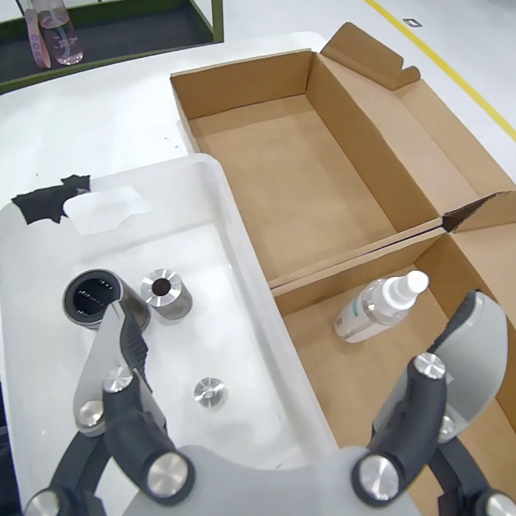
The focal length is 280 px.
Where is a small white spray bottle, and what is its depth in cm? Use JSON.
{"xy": [382, 309], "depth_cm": 21.5}
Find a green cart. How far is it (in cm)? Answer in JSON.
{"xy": [96, 18], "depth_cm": 77.4}
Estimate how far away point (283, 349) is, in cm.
20.5
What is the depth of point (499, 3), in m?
2.547
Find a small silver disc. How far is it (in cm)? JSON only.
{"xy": [211, 390], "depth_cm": 23.5}
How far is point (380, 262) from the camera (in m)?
0.294
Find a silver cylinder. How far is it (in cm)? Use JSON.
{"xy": [166, 291], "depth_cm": 27.0}
